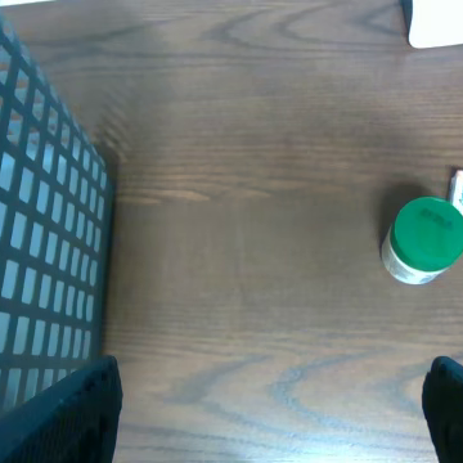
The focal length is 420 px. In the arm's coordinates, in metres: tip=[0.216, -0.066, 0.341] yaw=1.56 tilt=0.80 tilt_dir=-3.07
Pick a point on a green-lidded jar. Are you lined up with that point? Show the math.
Green-lidded jar: pixel (427, 237)
Going straight down, the gripper lands at: (295, 381)
Gap right in the image: about 0.120 m
Gap up in the image: about 0.122 m
Image right, in the arm's axes = (cos(yaw), sin(yaw)) = (cos(1.56), sin(1.56)) = (0.011, 1.000)
Image up, in the arm's axes = (-sin(yaw), cos(yaw)) = (-1.000, 0.011)
Move = gap right * image right + gap up * image up = 0.120 * (0.011, 1.000) + 0.122 * (-1.000, 0.011) = (-0.121, 0.121) m
Target = tip + move = (0.216, -0.066) + (-0.121, 0.121) = (0.095, 0.055) m
Length of the move = sqrt((-0.121)^2 + 0.121^2) = 0.171 m
Lined up (within 0.02 m)? 0.171 >= 0.02, so no
